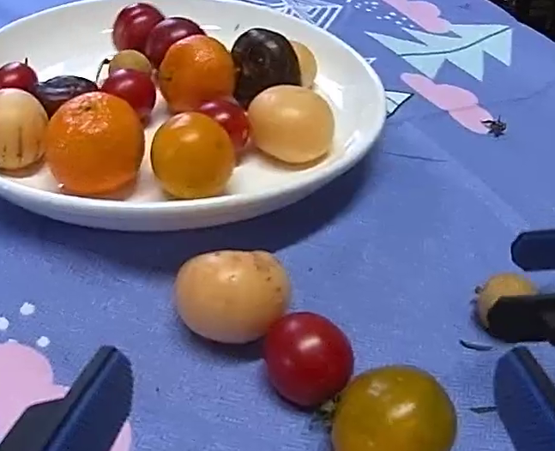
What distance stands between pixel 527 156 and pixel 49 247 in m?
0.291

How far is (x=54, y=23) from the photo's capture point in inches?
12.89

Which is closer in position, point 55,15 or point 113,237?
point 113,237

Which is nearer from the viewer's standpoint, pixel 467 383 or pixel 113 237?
pixel 467 383

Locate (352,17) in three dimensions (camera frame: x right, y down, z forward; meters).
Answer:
(0.069, -0.197, 0.469)

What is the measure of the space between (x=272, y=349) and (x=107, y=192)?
10.9cm

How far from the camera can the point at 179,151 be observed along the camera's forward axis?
0.712ft

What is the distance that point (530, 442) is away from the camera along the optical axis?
0.091 metres

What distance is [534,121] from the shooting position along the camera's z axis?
1.176 feet

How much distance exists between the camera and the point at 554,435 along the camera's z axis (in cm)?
8.1

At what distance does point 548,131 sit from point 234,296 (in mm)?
291

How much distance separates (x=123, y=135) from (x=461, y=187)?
183 mm

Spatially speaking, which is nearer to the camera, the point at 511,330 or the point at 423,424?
the point at 423,424

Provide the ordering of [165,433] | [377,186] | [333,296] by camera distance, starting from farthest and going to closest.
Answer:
[377,186] → [333,296] → [165,433]

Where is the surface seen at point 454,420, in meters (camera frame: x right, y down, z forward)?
(0.054, 0.061, 0.149)

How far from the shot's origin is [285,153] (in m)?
0.258

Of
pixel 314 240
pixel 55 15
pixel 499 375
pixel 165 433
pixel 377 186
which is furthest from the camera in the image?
pixel 55 15

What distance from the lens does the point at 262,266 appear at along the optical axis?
181 mm

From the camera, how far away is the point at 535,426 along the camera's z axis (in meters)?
0.089

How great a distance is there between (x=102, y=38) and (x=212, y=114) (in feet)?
0.508

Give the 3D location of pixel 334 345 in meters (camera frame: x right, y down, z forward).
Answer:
(0.019, 0.040, 0.171)

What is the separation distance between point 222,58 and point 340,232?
0.114m

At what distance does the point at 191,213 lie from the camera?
19.4 cm
